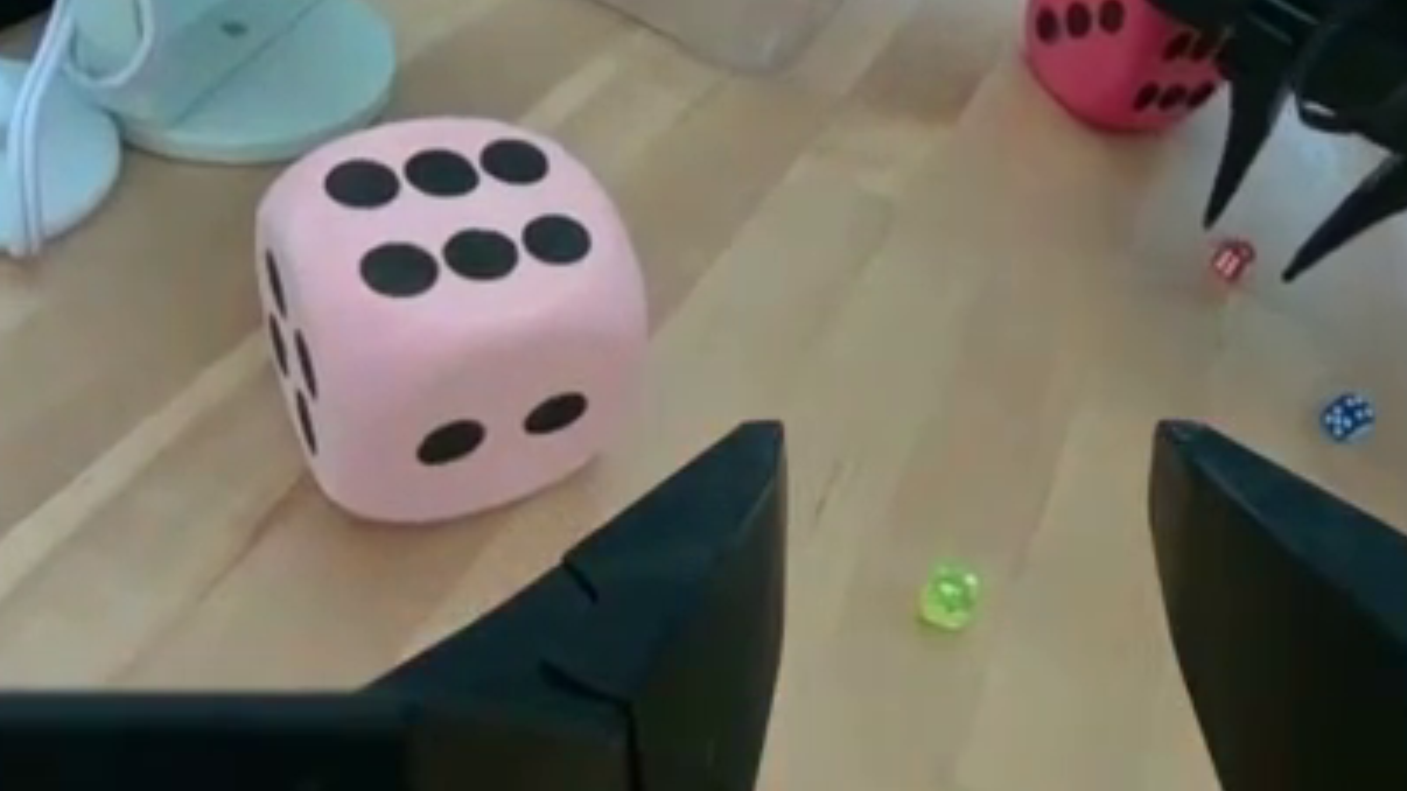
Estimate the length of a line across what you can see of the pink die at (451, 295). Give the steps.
Real size ≈ 11.4 cm
Opposite edges: (402, 124), (509, 498)
Size in the image = √((509 - 402)² + (498 - 124)²) = 389 px
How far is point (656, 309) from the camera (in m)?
0.436
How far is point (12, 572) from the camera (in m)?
0.292
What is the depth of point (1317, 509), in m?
0.085
